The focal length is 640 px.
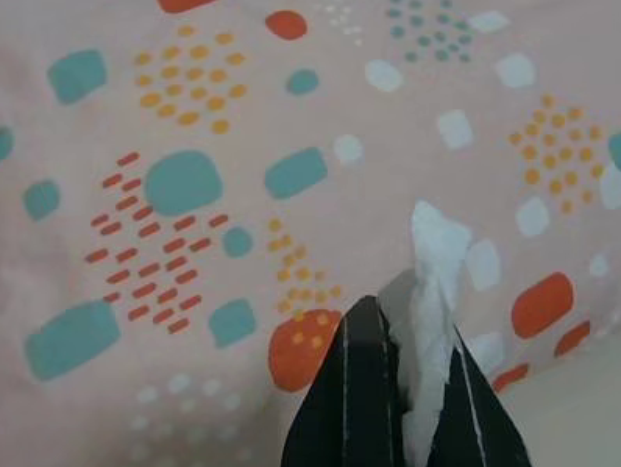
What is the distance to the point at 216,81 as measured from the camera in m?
0.277

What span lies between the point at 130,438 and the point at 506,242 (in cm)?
17.6

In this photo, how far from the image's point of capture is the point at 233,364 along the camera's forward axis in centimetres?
24.6

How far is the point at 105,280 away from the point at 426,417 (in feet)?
0.637

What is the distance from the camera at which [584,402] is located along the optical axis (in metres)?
0.342

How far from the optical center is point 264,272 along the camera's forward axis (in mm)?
253

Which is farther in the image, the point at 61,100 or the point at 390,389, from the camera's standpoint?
the point at 61,100

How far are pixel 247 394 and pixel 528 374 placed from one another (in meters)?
0.142

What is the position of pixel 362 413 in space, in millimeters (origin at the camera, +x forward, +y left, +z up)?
(77, -6, -22)

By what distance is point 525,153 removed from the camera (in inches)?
11.54

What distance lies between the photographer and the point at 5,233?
0.848ft

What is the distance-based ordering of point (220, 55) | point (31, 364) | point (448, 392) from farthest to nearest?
point (220, 55) → point (31, 364) → point (448, 392)

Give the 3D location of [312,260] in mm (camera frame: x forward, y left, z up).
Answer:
(258, -1, -11)

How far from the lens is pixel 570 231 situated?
0.294 meters

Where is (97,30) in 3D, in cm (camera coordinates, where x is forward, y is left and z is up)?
(28.7, 9.6, 9.2)

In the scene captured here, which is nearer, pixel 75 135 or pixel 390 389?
pixel 390 389

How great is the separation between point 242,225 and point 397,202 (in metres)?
0.067

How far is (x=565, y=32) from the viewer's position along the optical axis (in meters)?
0.326

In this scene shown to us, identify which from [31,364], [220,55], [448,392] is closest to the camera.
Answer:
[448,392]

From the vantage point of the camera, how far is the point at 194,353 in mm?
244

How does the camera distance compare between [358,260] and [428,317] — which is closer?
[428,317]

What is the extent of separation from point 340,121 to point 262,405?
12.3cm

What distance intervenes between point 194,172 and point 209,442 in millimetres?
105
